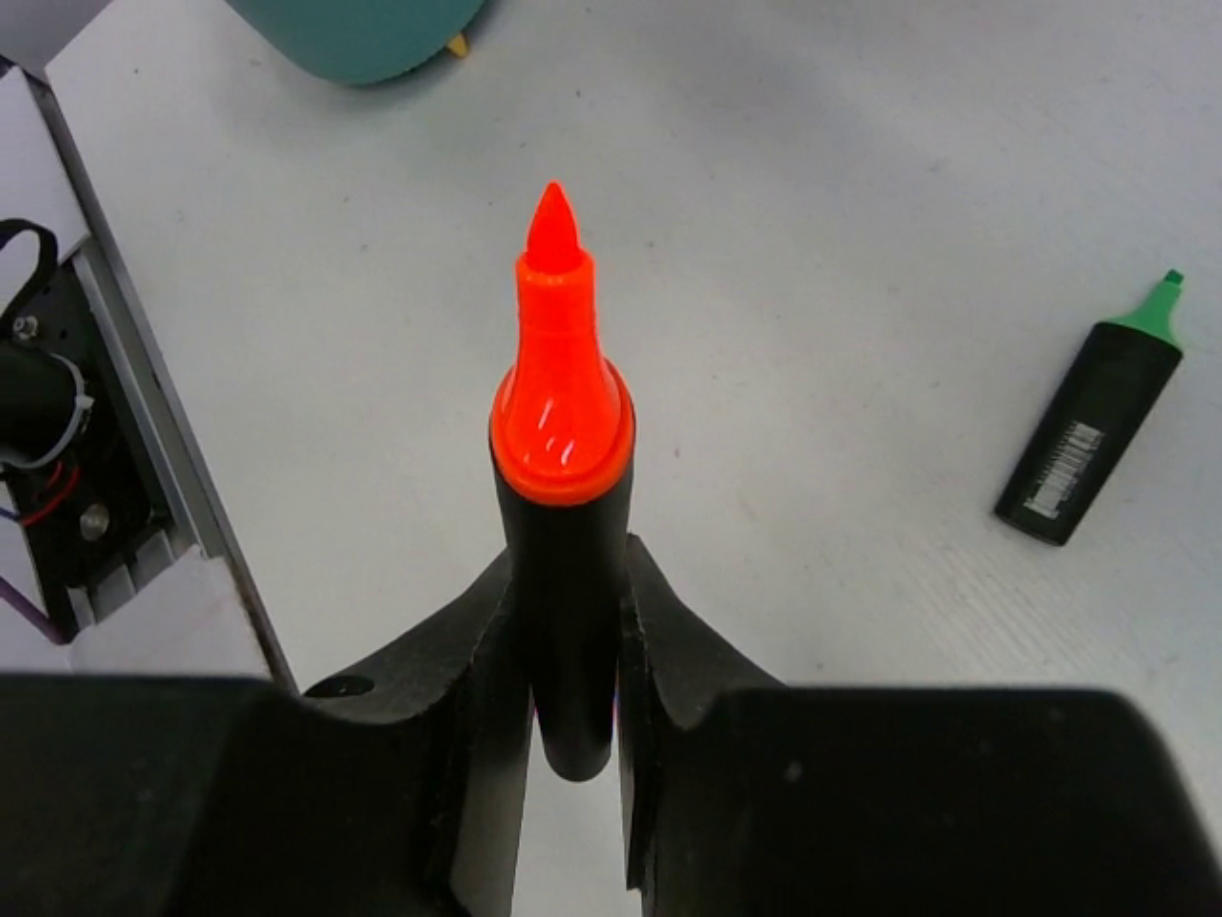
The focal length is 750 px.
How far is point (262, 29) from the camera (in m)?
0.36
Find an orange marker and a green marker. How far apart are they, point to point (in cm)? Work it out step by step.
Orange marker: pixel (562, 428), depth ≈ 7.8 cm
Green marker: pixel (1131, 354), depth ≈ 23.9 cm
Offset across the image ≈ 17.6 cm
Depth offset = 23.9 - 7.8 = 16.1 cm
Distance = √(offset across the image² + depth offset²) = √(17.6² + 16.1²) = 23.9 cm
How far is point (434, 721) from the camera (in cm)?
6.0
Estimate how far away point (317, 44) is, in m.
0.35
